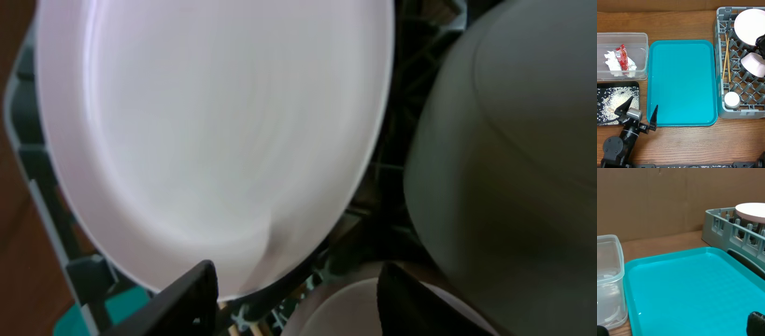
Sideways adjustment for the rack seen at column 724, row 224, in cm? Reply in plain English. That's 16.3 cm right.
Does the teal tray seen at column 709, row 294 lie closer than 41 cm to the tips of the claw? Yep
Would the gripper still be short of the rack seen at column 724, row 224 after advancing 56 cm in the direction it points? Nope
